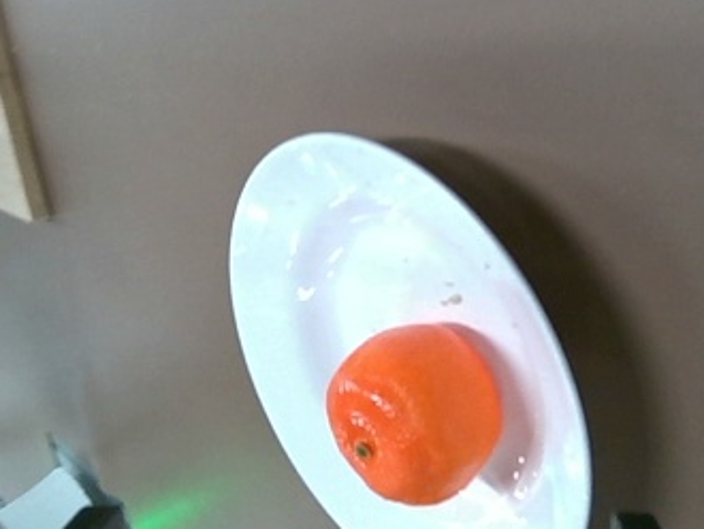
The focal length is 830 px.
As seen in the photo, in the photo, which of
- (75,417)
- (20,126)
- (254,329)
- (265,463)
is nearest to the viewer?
(254,329)

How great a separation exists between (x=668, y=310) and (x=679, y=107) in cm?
7.1

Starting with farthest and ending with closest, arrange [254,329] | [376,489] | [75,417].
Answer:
[75,417] > [254,329] > [376,489]

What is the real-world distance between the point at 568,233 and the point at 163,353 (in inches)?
16.10

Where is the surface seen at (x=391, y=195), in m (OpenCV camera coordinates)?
(0.016, -0.028, 0.335)

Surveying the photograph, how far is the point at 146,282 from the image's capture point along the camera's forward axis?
24.25 inches

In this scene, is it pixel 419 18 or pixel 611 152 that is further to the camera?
pixel 419 18

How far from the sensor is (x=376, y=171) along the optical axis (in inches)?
12.74

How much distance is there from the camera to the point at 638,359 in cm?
29.2

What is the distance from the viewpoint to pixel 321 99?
1.262 ft

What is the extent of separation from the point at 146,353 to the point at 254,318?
25.0 centimetres

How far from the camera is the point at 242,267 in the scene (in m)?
0.42

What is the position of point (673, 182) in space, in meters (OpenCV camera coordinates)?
(0.103, -0.026, 0.257)

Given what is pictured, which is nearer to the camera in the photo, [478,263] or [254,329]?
[478,263]

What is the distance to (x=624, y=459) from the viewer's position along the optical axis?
0.31 meters

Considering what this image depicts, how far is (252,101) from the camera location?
43.0 cm

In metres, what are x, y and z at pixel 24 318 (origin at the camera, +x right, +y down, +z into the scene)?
(-0.342, 0.056, 0.904)

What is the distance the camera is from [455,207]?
28.3 cm

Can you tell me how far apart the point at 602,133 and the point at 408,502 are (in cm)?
16.4

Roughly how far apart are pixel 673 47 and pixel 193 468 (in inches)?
20.87

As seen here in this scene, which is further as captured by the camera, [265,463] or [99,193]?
[99,193]

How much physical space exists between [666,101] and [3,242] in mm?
770

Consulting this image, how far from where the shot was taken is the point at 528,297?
0.881 ft
